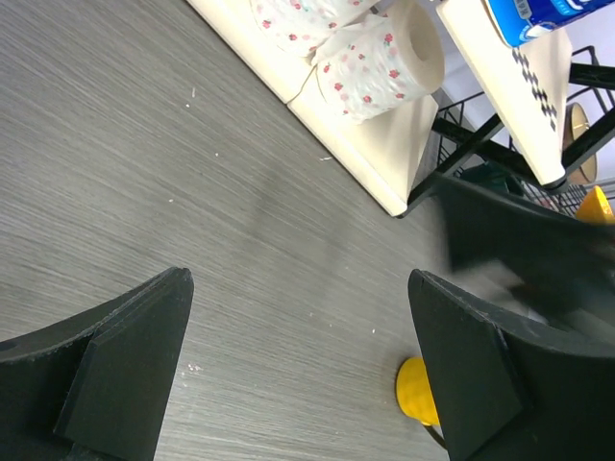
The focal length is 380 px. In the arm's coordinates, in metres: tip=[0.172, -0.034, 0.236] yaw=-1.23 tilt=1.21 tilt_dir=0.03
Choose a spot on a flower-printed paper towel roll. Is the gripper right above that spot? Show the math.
Flower-printed paper towel roll: at (387, 64)
Going straight down, the gripper lands at: (130, 298)
Offset right in the picture ≈ 0.202 m
Offset up in the picture ≈ 0.251 m
Picture right, in the arm's axes = (cos(yaw), sin(yaw)) = (cos(-1.23), sin(-1.23)) = (0.334, -0.942)
Picture up, in the arm's axes = (-sin(yaw), cos(yaw)) = (0.942, 0.334)
Move = offset right × picture right + offset up × picture up = 0.202 × (0.334, -0.942) + 0.251 × (0.942, 0.334) = (0.304, -0.106) m
New position = tip + move = (0.172, -0.034) + (0.304, -0.106) = (0.476, -0.140) m
Distance to move = √(0.304² + (-0.106)²) = 0.322 m
Lined up (within 0.02 m)? 0.322 ≥ 0.02, so no
